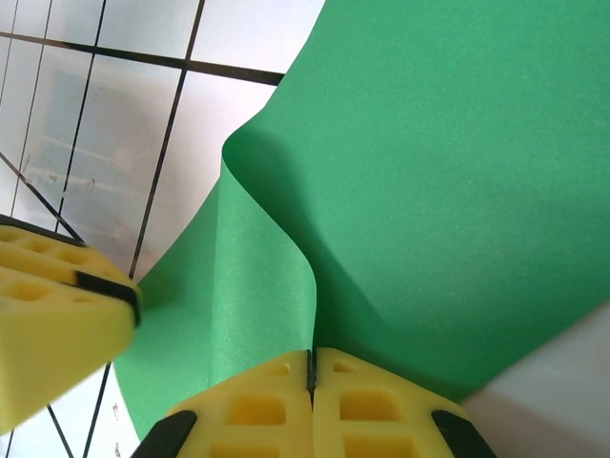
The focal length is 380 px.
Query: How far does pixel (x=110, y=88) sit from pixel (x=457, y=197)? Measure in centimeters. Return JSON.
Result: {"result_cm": 18.7}
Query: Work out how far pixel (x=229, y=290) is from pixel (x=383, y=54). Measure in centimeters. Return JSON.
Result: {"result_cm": 7.5}
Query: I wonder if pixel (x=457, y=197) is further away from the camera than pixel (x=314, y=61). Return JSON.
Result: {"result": false}
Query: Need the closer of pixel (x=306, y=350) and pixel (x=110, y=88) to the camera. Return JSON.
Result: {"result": "pixel (x=306, y=350)"}
